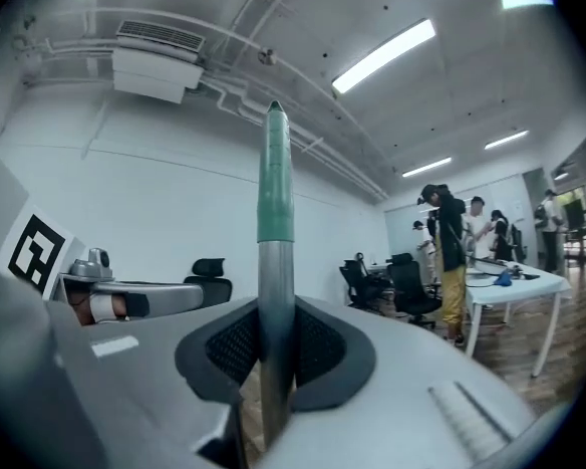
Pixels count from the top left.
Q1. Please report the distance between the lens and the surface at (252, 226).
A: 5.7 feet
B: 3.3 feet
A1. A

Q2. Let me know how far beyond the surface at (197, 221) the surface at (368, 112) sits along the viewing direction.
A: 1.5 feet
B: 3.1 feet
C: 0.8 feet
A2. B

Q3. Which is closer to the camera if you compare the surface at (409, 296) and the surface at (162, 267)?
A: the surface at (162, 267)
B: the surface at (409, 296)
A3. A

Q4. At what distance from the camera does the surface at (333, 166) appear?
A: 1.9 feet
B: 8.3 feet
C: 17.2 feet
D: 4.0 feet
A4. B

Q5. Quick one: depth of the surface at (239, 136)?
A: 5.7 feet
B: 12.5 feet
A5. A

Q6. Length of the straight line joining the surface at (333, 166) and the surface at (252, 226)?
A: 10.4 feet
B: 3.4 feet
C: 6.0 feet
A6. C

